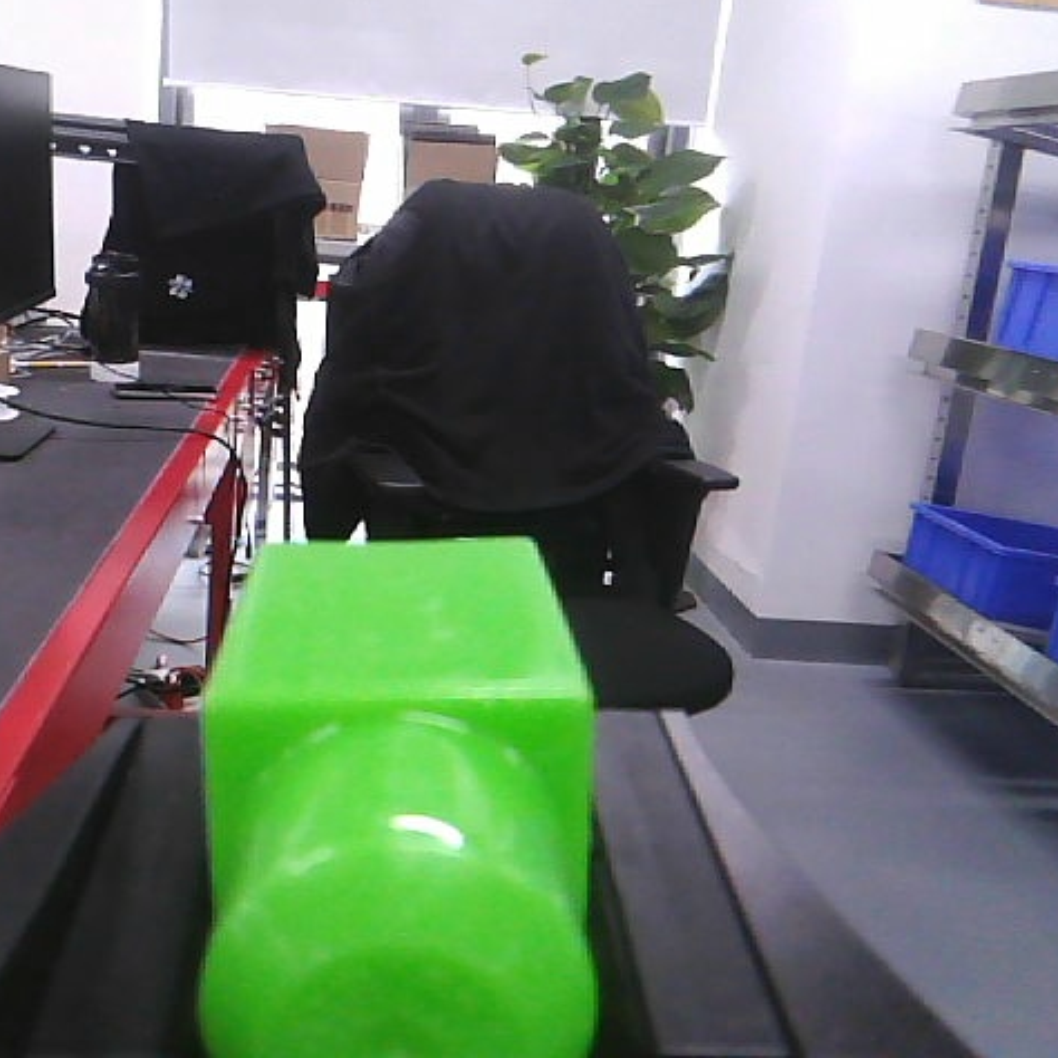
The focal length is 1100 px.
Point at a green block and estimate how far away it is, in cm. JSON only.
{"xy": [398, 657], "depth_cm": 8.8}
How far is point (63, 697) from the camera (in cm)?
75.2
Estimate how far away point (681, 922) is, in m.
0.080
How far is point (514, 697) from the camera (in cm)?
8.4
